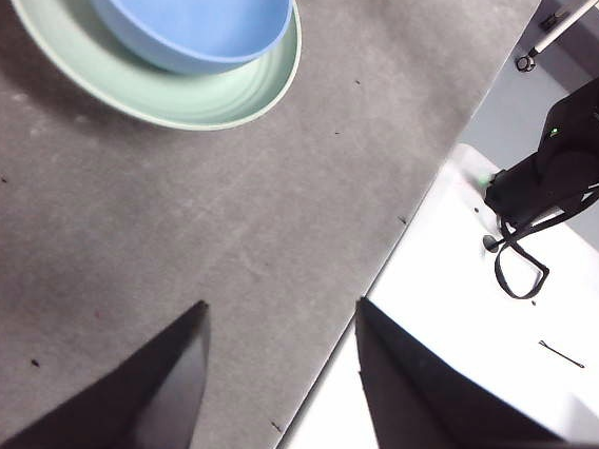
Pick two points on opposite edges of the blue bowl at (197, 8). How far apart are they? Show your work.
Real size ≈ 14.5 cm
Edges: (96, 9), (291, 9)
Size in pixels = 291 - 96 = 195 px
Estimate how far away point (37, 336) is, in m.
0.29
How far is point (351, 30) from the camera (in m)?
0.55
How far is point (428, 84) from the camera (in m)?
0.57
